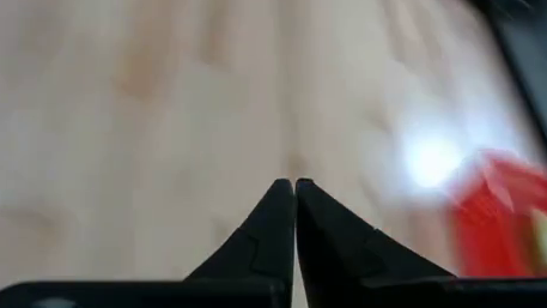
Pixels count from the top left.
depth reading for the surface at x=423, y=138 ... 0.39 metres
camera-to-surface at x=272, y=101 distance ... 0.32 metres
the surface at x=20, y=38 depth ... 0.25 metres
